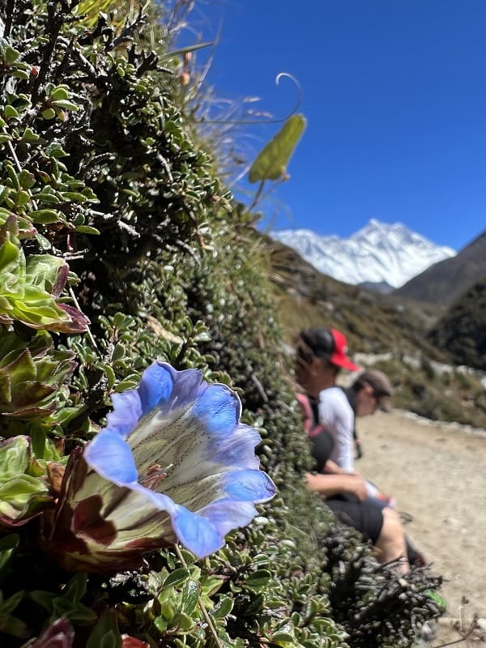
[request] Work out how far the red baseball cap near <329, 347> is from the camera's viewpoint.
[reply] 283.5 cm.
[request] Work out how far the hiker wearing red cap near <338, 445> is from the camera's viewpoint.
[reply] 279.9 cm.
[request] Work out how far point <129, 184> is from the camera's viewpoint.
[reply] 164.1 cm.
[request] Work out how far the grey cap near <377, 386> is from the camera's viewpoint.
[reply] 368.2 cm.
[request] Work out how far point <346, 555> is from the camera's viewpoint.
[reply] 205.6 cm.
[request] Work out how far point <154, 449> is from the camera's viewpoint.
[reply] 132.8 cm.
